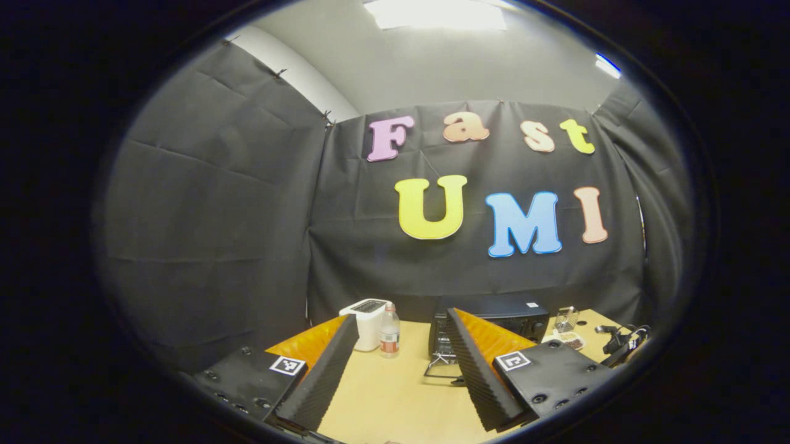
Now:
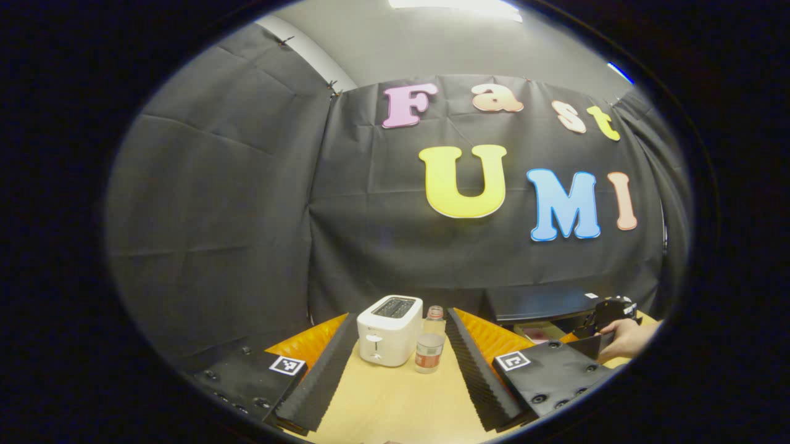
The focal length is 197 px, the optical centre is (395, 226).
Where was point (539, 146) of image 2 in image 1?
[502, 170]
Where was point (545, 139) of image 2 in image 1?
[509, 162]
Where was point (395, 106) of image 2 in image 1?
[378, 141]
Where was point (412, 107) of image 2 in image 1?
[392, 141]
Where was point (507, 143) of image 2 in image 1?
[471, 171]
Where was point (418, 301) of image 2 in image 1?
[388, 303]
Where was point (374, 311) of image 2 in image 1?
[353, 308]
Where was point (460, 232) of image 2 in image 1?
[427, 249]
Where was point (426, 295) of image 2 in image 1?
[398, 300]
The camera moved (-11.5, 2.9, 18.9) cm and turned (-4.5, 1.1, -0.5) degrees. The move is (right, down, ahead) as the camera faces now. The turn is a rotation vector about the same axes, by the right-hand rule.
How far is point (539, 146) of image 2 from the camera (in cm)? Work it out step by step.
In image 1: (502, 170)
Lens distortion: too large to triangulate
Depth by eye ≈ 60.3 cm
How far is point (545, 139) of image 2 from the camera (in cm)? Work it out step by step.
In image 1: (509, 162)
Lens distortion: too large to triangulate
Depth by eye ≈ 59.0 cm
